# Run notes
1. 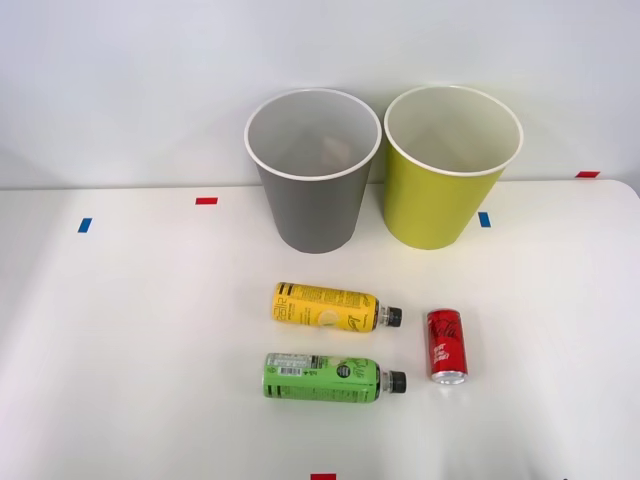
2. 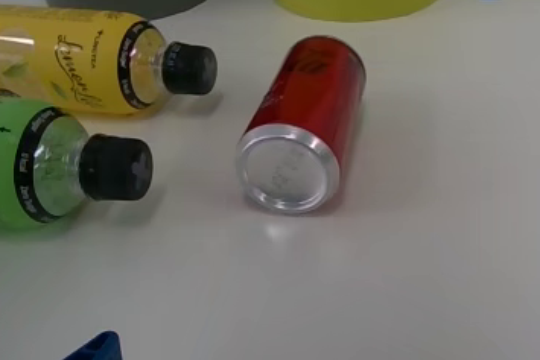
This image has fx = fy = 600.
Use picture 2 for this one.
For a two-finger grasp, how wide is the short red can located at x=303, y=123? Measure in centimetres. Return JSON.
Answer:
{"answer_cm": 5.0}
